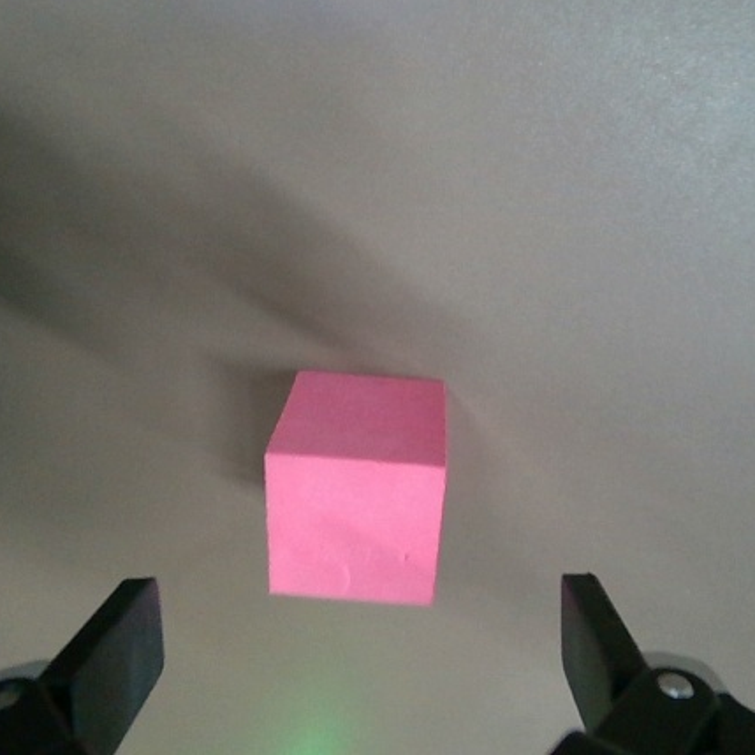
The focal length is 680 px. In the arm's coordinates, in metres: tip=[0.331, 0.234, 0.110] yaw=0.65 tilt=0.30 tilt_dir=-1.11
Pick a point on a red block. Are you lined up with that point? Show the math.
Red block: pixel (358, 507)
Where the gripper would land: (383, 435)
Offset right in the image ≈ -0.007 m
Offset up in the image ≈ -0.020 m
Image right, in the arm's axes = (cos(yaw), sin(yaw)) = (cos(0.65), sin(0.65)) = (0.796, 0.605)
Image up, in the arm's axes = (-sin(yaw), cos(yaw)) = (-0.605, 0.796)
Move = offset right × image right + offset up × image up = -0.007 × (0.796, 0.605) + (-0.020) × (-0.605, 0.796) = (0.007, -0.020) m
Target = tip + move = (0.331, 0.234) + (0.007, -0.020) = (0.338, 0.214) m
Distance to move = √(0.007² + (-0.020)²) = 0.021 m
Lined up (within 0.02 m)? 0.021 ≥ 0.02, so no
